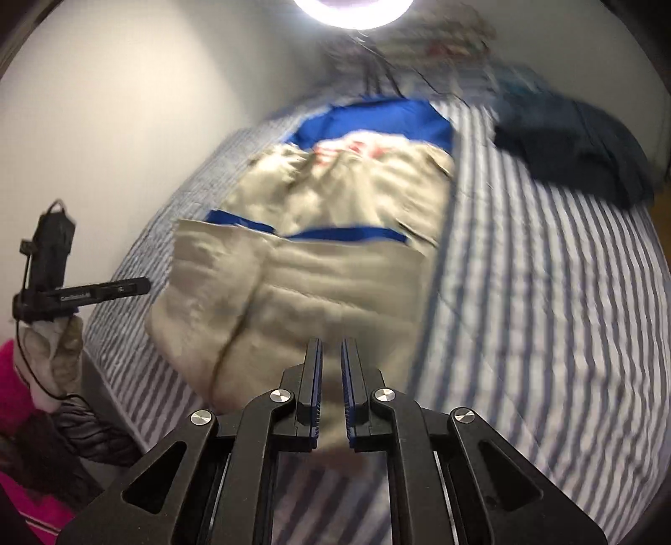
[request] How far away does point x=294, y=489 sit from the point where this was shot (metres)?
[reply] Point x=294, y=489 sits about 0.15 metres away.
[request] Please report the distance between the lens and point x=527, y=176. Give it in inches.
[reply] Close to 9 inches.
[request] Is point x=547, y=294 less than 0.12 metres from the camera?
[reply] No
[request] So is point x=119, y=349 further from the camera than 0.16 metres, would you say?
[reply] Yes
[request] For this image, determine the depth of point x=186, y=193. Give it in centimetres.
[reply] 50 centimetres, roughly.
